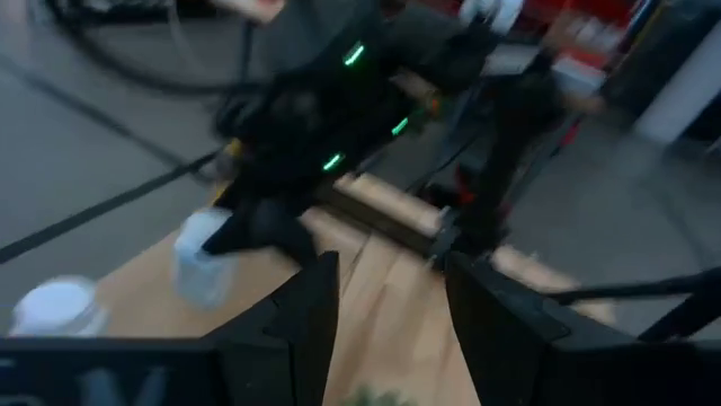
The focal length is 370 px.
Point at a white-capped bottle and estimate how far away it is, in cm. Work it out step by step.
Position in the image: (204, 271)
Edges: (175, 258), (237, 258)
Span in the image = 237 - 175 = 62 px
Real span ~ 5.0 cm
Depth = focal length * real span / span in the image = 370 * 5.0 / 62 = 29.8 cm
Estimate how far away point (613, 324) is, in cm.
76.6
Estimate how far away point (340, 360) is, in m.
0.53
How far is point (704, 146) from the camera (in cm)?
559.8
